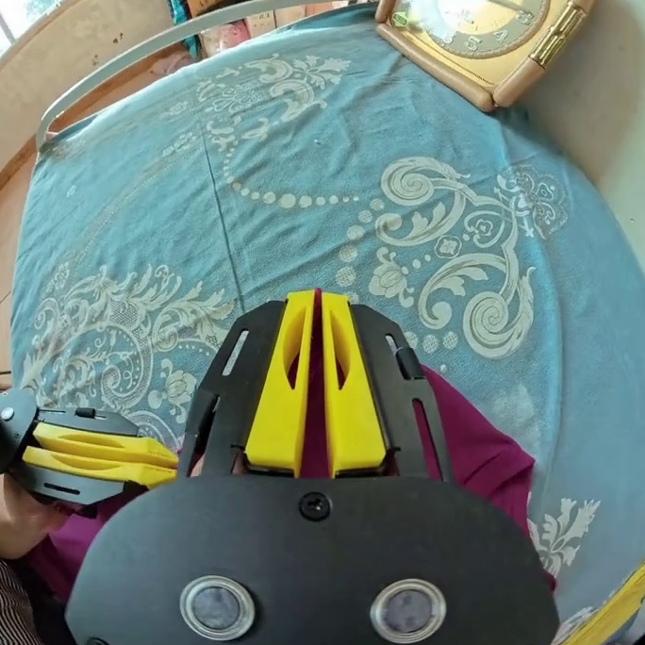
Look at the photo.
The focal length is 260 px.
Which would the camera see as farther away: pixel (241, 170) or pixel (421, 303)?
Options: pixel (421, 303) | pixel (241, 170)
pixel (241, 170)
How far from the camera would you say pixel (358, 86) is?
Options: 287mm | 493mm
287mm
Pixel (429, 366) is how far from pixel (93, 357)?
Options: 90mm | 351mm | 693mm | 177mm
351mm
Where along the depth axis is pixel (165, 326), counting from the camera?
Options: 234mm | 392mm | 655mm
234mm
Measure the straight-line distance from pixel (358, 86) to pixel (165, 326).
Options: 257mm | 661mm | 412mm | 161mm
412mm
